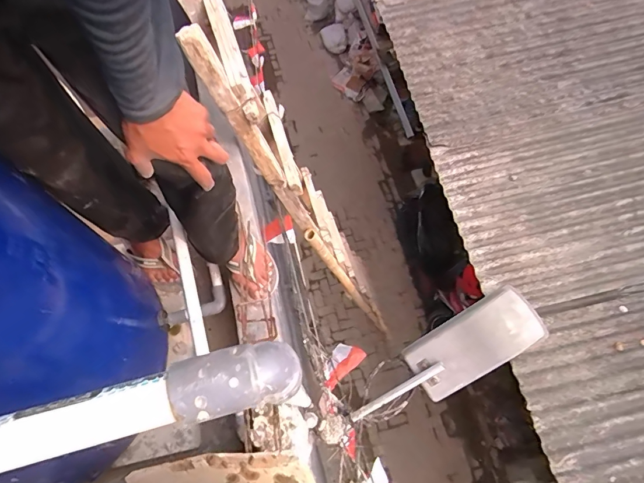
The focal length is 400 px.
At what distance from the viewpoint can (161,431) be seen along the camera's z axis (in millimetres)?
992

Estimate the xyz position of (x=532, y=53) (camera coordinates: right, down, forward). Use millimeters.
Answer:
(1227, -1091, 2354)

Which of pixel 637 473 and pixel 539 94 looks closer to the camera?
pixel 637 473

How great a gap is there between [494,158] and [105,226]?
1809 millimetres

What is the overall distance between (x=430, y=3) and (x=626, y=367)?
6.623 feet

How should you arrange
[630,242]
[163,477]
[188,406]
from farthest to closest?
[630,242] → [163,477] → [188,406]

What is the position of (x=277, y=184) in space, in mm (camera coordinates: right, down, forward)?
(-146, -186, 1325)

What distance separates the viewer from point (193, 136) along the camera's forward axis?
0.531m

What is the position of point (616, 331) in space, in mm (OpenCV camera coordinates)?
(1241, 377, 1703)

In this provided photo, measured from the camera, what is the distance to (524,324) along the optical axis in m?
0.874

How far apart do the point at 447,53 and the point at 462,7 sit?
0.995ft

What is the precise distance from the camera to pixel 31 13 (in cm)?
44.2

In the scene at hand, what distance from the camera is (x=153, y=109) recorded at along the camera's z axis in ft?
1.602

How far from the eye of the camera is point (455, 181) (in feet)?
6.728

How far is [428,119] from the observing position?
2135 millimetres

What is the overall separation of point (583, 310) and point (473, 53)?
4.560ft

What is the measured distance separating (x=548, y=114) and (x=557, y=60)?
33.1 cm

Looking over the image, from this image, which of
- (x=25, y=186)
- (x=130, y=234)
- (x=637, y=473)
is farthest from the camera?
(x=637, y=473)

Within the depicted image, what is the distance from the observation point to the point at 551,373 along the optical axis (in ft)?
5.501

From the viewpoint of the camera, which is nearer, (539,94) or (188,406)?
(188,406)

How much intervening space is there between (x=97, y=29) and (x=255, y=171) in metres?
1.489

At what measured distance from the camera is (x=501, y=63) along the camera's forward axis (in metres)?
2.132

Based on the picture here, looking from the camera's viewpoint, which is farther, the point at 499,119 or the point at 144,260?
the point at 499,119
